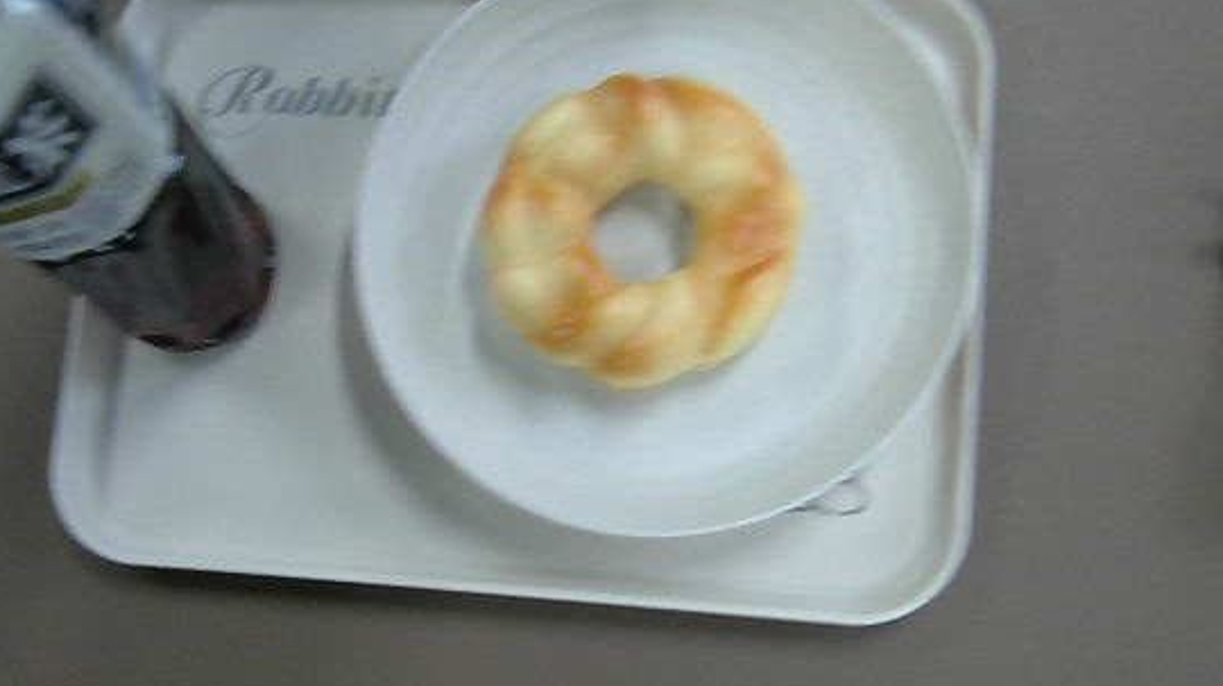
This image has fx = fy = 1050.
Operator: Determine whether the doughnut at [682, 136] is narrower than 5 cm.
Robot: no
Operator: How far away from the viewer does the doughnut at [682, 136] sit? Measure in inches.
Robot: Maybe 13.1 in.
